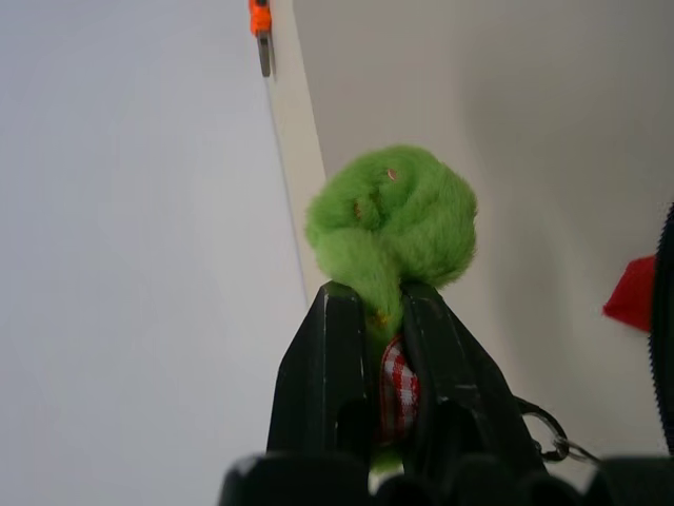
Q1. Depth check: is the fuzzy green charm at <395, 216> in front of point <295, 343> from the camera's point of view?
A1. Nope

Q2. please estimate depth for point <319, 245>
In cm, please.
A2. Around 9.7 cm

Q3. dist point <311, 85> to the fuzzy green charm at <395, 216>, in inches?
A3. Around 14.1 in

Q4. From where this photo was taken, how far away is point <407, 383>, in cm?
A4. Around 7.2 cm

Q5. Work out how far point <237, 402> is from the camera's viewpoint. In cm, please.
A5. Around 56.3 cm

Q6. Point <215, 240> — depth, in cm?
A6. Around 56.9 cm

